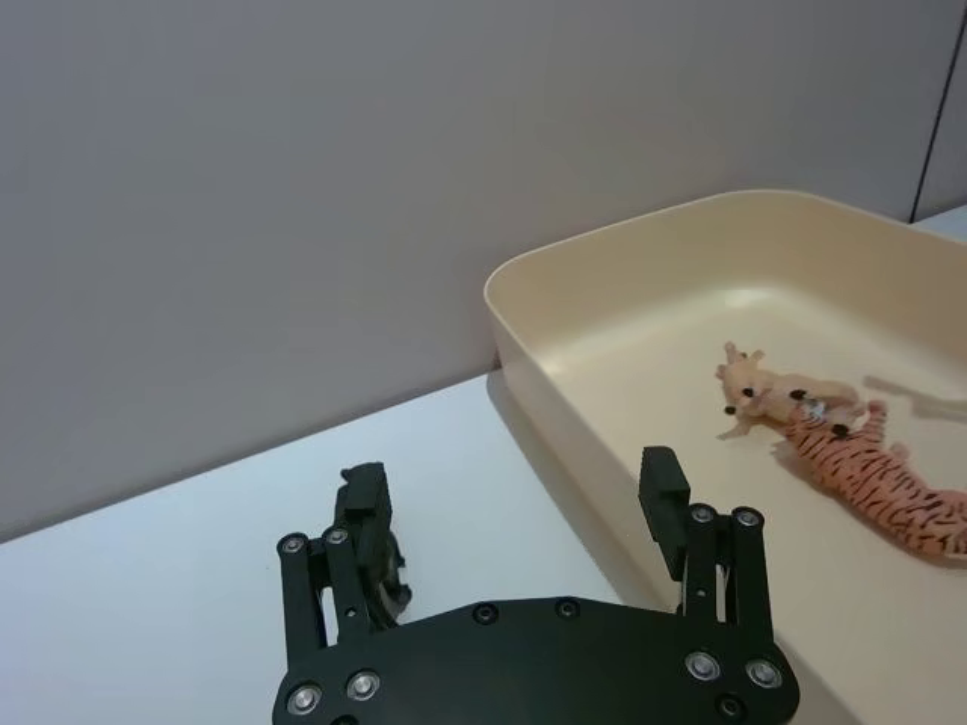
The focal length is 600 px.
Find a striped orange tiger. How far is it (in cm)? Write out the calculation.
Location: (851, 464)
Opposite edges: (812, 400), (953, 555)
Apparent size = √((953 - 812)² + (555 - 400)²) = 210 px
True size ≈ 9.6 cm
Distance from the camera = focal length × true size / apparent size = 600 × 9.6 / 210 = 27.4 cm
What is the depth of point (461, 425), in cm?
36.5
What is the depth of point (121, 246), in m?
0.280
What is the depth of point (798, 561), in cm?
26.3
